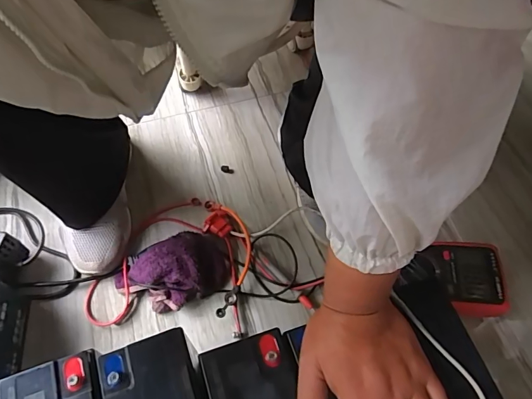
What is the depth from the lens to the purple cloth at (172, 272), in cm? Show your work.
Opposite edges: (131, 293), (227, 250)
Real span parallel to the image plane: about 13.9 cm
Apparent span = sqrt((227 - 131)^2 + (293 - 250)^2) = 105 px
Focal length: about 400 px
Distance from the camera = focal length * real span / apparent span = 400 * 13.9 / 105 = 53.0 cm
